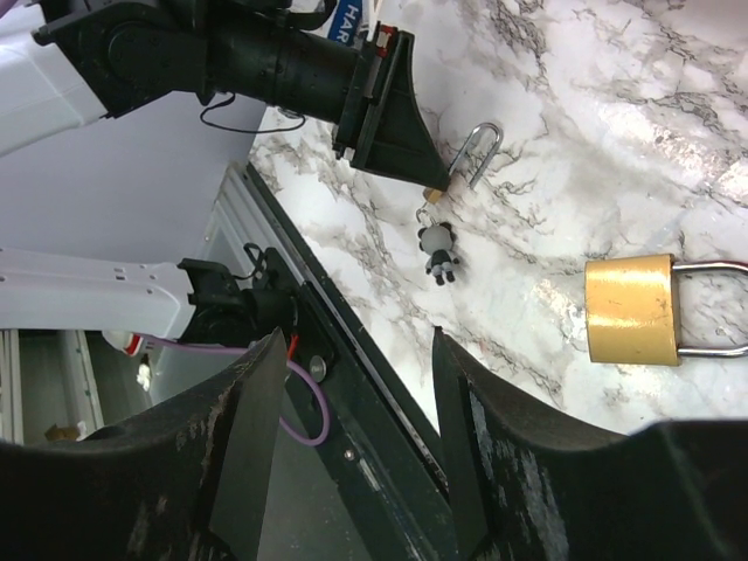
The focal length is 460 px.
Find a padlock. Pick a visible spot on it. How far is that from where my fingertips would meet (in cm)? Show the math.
Where the fingertips would meet: pixel (358, 343), depth ≈ 14.9 cm
Padlock: pixel (629, 292), depth ≈ 27.9 cm
Forward = object depth − fingertip depth = 27.9 − 14.9 = 13.0 cm
Right of the fingertips ≈ 16.0 cm
Down from the fingertips ≈ -1.4 cm
Total distance = √(forward² + right² + down²) = √(13.0² + 16.0² + (-1.4)²) = 20.7 cm
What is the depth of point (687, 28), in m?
0.275
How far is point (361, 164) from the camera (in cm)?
34.2
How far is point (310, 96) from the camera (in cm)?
32.8
